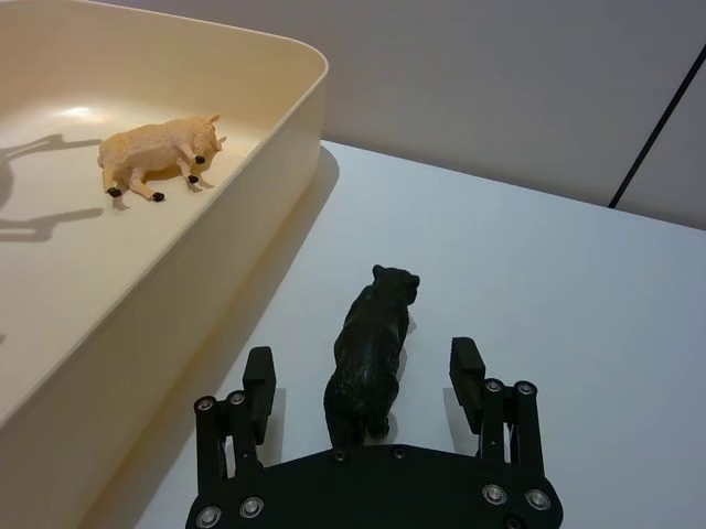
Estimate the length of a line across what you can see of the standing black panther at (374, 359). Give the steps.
Physical size: about 2.6 cm
Edge pixels: (333, 351), (399, 365)
Size in pixels = sqrt((399 - 333)^2 + (365 - 351)^2) = 67 px
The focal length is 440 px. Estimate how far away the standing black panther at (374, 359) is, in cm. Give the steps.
Distance = focal length * physical size / size in pixels = 440 * 2.6 / 67 = 17.1 cm
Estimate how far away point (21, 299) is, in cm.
22.4
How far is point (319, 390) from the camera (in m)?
0.200
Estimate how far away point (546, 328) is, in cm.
23.6
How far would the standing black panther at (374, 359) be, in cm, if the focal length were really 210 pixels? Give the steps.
Distance = focal length * physical size / size in pixels = 210 * 2.6 / 67 = 8.1 cm
